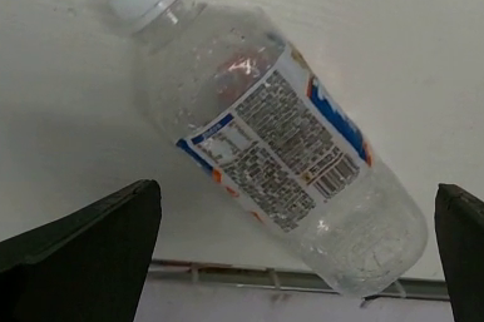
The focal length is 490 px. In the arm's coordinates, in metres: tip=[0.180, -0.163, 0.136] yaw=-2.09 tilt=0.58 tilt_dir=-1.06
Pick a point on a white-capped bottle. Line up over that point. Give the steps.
White-capped bottle: pixel (278, 163)
Where the gripper would land: (254, 123)
Error right in the picture: about 0.010 m
Error up in the picture: about -0.020 m
Picture right, in the arm's axes = (cos(yaw), sin(yaw)) = (cos(-2.09), sin(-2.09)) = (-0.496, -0.868)
Picture up, in the arm's axes = (-sin(yaw), cos(yaw)) = (0.868, -0.496)
Move = error right * picture right + error up * picture up = 0.010 * (-0.496, -0.868) + (-0.020) * (0.868, -0.496) = (-0.022, 0.001) m
Target = tip + move = (0.180, -0.163) + (-0.022, 0.001) = (0.158, -0.162) m
Length of the move = sqrt((-0.022)^2 + 0.001^2) = 0.022 m
Lined up before moving (within 0.02 m)? 0.022 >= 0.02, so no
